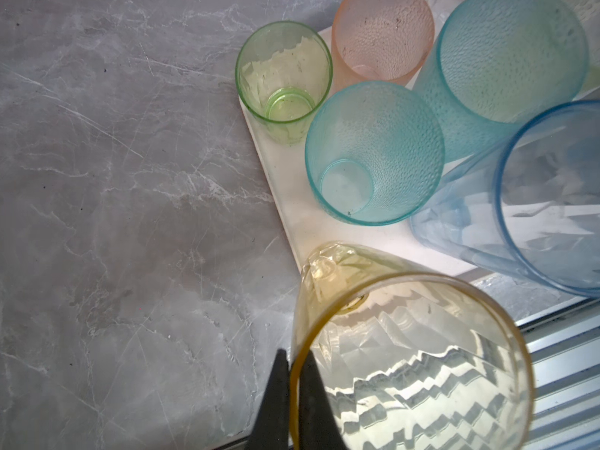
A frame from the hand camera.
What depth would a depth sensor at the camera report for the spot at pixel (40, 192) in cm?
28.1 cm
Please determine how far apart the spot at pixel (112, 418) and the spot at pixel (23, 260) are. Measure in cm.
19.3 cm
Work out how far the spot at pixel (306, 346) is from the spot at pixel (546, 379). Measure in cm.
30.4 cm
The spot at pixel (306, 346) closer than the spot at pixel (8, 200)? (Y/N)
Y
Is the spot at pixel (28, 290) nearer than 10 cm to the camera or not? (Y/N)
N
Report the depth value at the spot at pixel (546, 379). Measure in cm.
24.9 cm
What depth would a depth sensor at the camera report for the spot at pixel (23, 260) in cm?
28.0 cm
